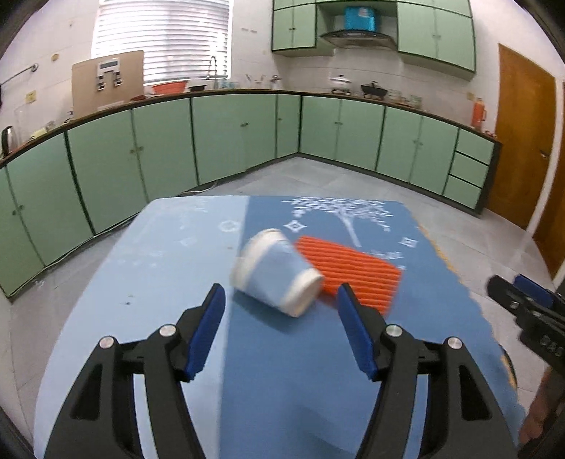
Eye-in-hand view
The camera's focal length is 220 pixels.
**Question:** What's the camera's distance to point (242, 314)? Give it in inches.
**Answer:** Point (242, 314) sits about 8.5 inches away.

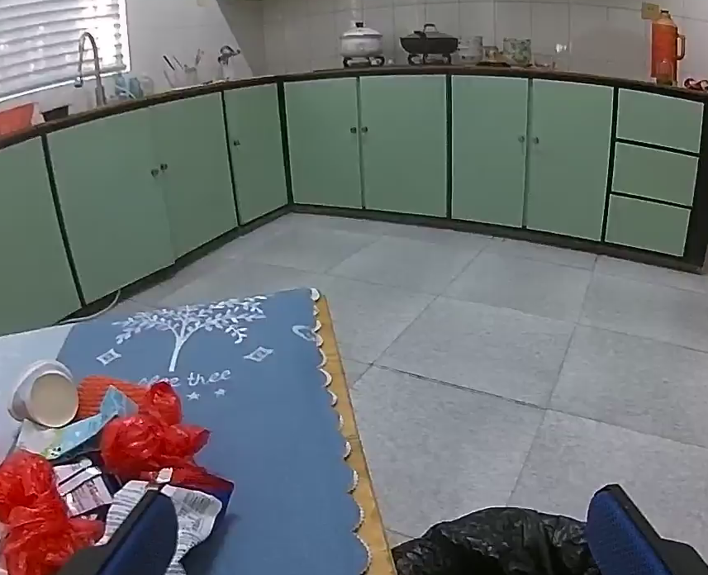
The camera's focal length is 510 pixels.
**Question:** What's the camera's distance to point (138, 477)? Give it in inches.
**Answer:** Point (138, 477) sits about 13.1 inches away.

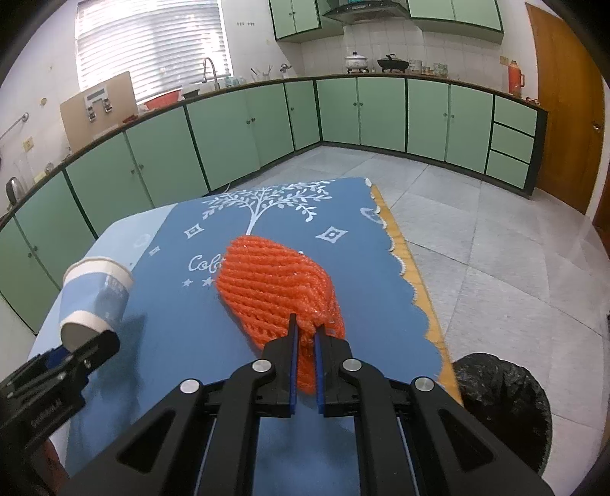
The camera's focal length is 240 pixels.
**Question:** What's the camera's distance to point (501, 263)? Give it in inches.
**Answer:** Point (501, 263) sits about 32.1 inches away.

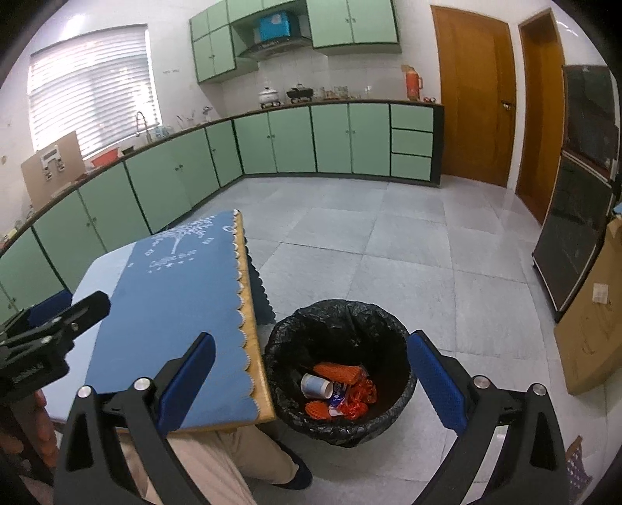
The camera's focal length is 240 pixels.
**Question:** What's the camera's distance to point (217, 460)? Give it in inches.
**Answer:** Point (217, 460) sits about 8.3 inches away.

